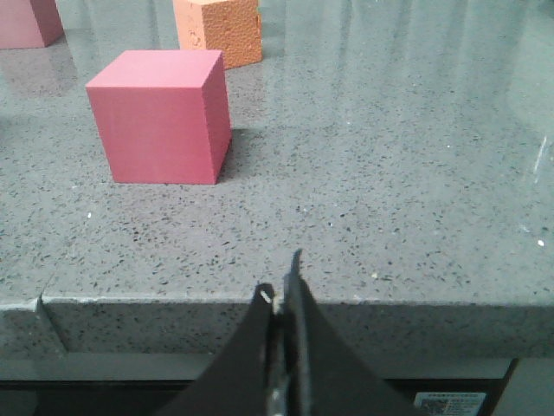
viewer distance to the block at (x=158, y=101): 0.224 m
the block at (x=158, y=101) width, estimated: 0.081 m
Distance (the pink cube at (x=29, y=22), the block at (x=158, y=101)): 0.356 m
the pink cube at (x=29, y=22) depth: 0.474 m
